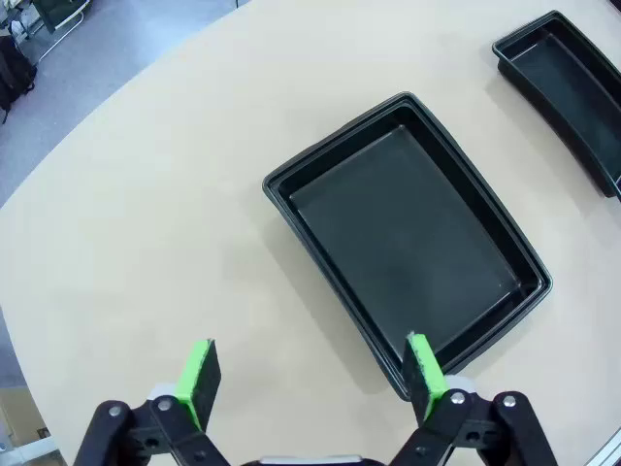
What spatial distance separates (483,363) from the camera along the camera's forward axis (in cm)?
23.6

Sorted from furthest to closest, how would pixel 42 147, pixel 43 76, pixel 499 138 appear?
pixel 43 76, pixel 42 147, pixel 499 138

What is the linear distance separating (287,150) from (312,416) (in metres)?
0.214

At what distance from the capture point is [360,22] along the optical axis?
30.3cm

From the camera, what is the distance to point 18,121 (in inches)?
58.09

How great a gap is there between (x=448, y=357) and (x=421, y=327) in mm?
33

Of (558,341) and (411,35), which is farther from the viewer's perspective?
(411,35)

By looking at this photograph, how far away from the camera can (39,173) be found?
32.1cm

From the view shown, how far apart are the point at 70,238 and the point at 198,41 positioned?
0.247m

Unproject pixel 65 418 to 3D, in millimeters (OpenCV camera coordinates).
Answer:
(-258, 191, 265)

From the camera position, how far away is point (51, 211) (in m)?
0.308

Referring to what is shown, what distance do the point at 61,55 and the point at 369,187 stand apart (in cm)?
224.2

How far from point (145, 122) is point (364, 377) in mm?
307

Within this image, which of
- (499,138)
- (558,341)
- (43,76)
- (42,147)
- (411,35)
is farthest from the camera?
(43,76)

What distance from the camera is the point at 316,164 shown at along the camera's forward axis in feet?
0.855

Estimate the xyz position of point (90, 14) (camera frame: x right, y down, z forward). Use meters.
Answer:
(-1.380, -1.398, 1.548)

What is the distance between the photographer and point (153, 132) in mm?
306

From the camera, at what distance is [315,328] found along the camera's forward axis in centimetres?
25.7

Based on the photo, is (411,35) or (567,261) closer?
(567,261)

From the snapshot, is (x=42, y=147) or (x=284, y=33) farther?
(x=42, y=147)

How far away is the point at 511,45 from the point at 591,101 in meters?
0.111

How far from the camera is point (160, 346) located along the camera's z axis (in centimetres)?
26.8

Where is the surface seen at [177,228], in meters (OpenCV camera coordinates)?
(-0.114, -0.007, 0.284)
